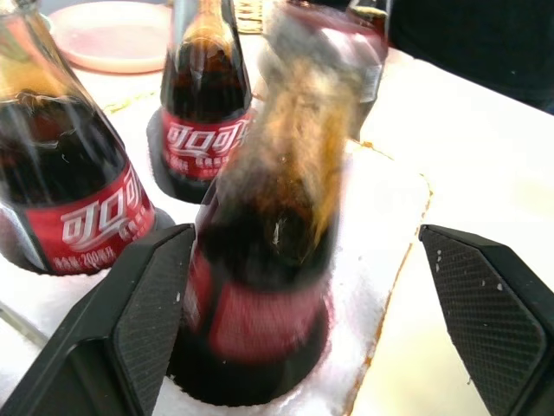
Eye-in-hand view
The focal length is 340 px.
Give me the depth of the bottle near [268, 259]. [cm] Answer in JSON. Answer: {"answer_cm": 9.5}
